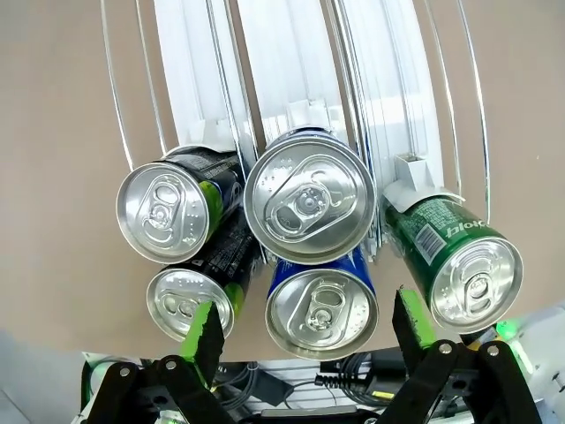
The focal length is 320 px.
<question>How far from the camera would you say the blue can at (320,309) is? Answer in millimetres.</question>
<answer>approx. 136 mm</answer>
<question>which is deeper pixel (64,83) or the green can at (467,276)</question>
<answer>pixel (64,83)</answer>
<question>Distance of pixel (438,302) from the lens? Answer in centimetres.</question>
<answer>approx. 13.1 cm</answer>
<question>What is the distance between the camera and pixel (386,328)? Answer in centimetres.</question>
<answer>approx. 30.2 cm</answer>
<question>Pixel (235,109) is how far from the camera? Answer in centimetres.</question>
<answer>approx. 24.4 cm</answer>
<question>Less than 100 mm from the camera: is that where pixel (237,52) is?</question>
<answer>nope</answer>
